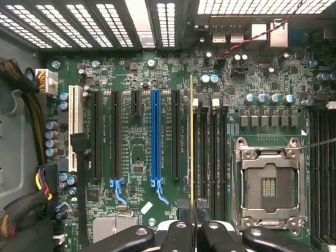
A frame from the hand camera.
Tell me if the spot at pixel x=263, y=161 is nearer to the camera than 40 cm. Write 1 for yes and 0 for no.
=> 1
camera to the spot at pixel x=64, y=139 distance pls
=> 25.4 cm.
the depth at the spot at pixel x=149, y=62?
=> 25.1 cm.
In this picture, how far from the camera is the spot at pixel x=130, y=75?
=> 25.4 cm.
